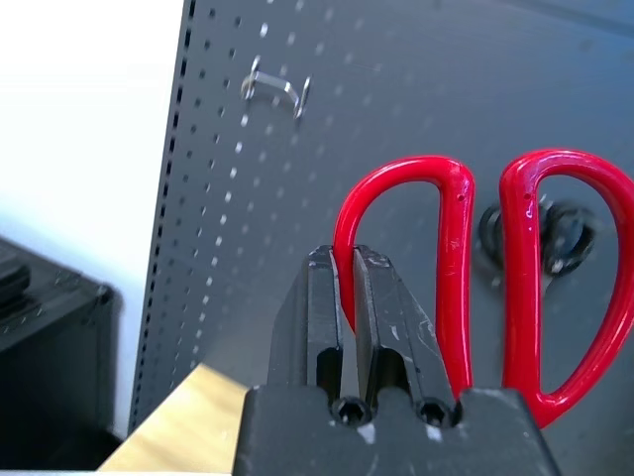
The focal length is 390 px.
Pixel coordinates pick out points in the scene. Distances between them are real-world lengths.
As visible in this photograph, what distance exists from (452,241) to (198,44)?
29.8cm

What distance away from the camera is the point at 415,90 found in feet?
0.927

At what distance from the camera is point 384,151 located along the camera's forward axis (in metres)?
0.302

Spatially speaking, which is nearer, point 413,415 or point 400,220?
point 413,415

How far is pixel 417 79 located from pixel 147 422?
1.277 feet

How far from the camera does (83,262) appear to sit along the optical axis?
56.8cm

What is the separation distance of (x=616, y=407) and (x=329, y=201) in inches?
11.12

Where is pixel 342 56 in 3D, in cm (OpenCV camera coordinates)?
(2.0, -13.7, 29.1)

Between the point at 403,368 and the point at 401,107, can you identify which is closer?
the point at 403,368

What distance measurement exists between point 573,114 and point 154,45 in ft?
1.195

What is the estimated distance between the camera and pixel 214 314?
0.405 m

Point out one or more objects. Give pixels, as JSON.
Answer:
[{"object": "free wire hook", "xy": [272, 81]}]

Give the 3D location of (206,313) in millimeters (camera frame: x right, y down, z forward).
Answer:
(-113, 78, 408)

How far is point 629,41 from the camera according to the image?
23.7 cm

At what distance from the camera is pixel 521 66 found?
25.8 centimetres

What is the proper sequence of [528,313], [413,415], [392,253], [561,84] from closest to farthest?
[413,415] → [528,313] → [561,84] → [392,253]

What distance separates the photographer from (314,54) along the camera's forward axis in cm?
29.7

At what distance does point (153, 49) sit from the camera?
1.245 ft
